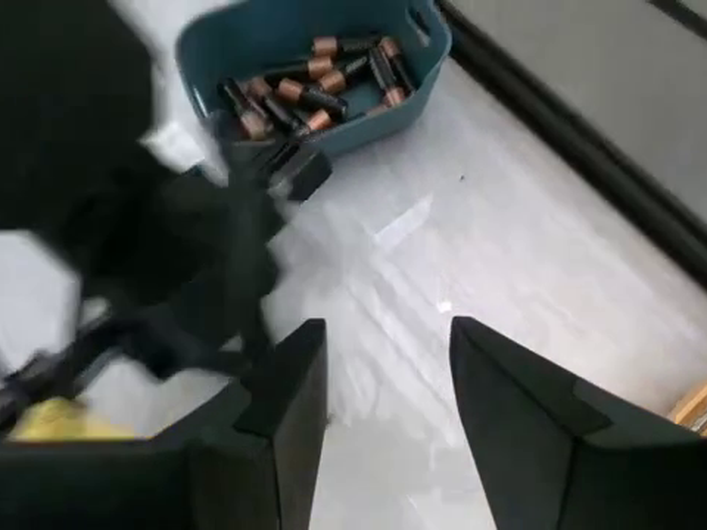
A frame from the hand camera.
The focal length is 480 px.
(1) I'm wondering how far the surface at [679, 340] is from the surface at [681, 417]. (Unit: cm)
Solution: 6.0 centimetres.
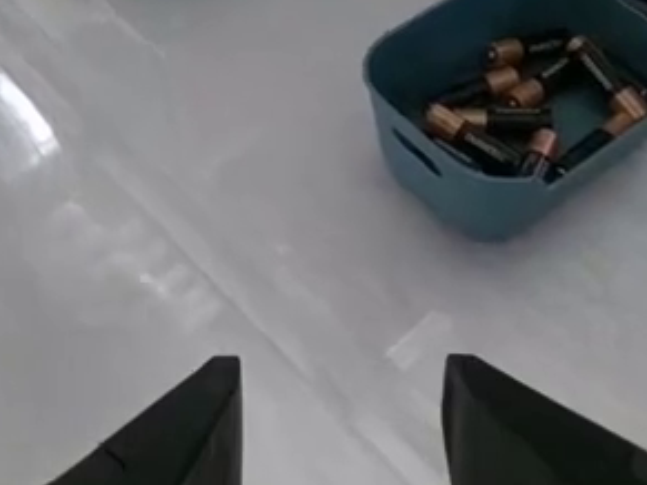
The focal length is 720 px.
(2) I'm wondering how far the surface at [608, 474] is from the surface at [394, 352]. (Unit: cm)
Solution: 25.2 centimetres.
